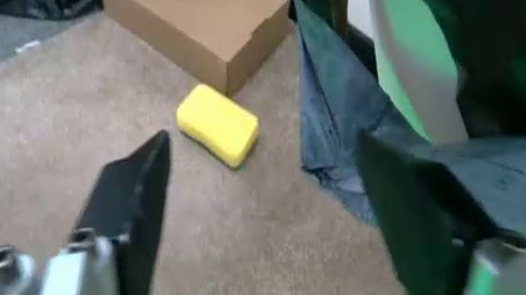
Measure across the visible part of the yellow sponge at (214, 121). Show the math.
True size ≈ 10.9 cm
Endpoints: (183, 101), (251, 146)
Size in pixels = √((251 − 183)² + (146 − 101)²) = 82 px
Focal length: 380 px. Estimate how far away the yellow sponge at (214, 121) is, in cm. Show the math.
Distance from the camera = focal length × true size ÷ size in pixels = 380 × 10.9 ÷ 82 = 50.5 cm
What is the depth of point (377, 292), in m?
0.442
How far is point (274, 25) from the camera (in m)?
0.638
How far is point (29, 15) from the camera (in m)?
0.673
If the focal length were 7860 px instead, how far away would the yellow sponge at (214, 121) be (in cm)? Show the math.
Distance from the camera = focal length × true size ÷ size in pixels = 7860 × 10.9 ÷ 82 = 1044.8 cm
